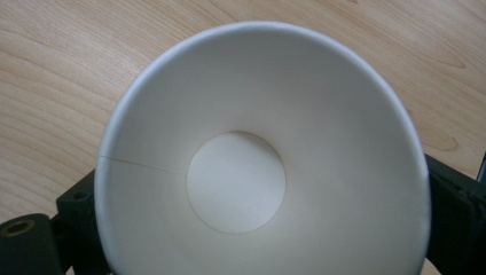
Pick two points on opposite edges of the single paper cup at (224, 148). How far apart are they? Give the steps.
Actual size ≈ 8.1 cm
Opposite edges: (100, 148), (420, 148)
Size in pixels = 420 - 100 = 320 px
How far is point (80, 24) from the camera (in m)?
0.158
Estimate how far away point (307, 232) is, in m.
0.094
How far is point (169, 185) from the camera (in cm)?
9.2
